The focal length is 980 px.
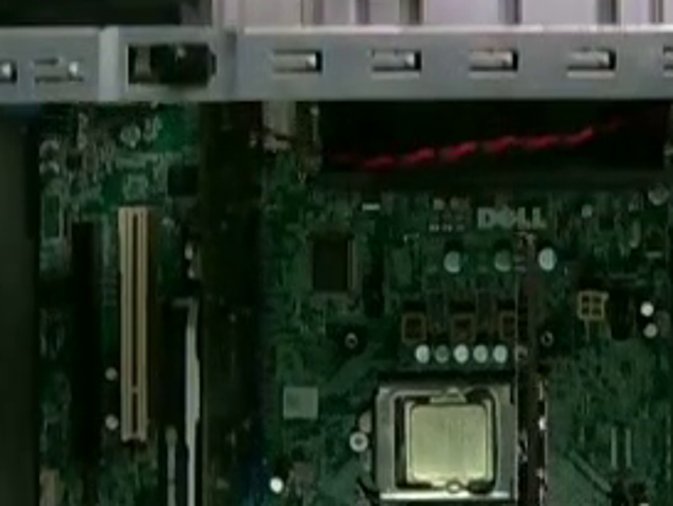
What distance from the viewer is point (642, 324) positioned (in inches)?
14.49

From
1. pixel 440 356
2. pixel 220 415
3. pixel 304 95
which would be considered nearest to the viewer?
pixel 304 95

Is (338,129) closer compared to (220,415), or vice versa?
(338,129)

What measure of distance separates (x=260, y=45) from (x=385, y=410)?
0.190 metres

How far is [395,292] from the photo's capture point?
37.8cm

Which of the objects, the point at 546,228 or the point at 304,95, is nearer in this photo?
the point at 304,95

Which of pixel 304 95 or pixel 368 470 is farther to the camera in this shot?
pixel 368 470

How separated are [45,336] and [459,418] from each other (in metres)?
0.161

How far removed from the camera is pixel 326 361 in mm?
382

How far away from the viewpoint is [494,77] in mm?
216

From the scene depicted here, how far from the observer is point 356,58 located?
219mm

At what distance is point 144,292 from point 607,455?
0.608 ft

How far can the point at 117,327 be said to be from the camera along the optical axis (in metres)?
0.382

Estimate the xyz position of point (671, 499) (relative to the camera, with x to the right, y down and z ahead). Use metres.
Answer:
(0.129, 0.096, 0.370)

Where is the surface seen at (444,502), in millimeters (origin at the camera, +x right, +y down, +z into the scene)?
(42, 94, 375)

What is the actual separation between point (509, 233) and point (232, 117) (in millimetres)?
113

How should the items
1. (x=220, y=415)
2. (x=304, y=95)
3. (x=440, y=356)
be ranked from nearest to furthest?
(x=304, y=95)
(x=220, y=415)
(x=440, y=356)

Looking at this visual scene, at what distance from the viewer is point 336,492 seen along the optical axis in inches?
15.09

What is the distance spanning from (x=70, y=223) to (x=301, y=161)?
91 mm

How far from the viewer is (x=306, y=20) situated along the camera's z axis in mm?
390

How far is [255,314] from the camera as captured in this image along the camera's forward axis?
14.59 inches

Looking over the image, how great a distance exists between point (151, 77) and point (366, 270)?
169 millimetres

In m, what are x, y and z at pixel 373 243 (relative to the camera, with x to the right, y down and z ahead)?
(0.015, -0.004, 0.378)
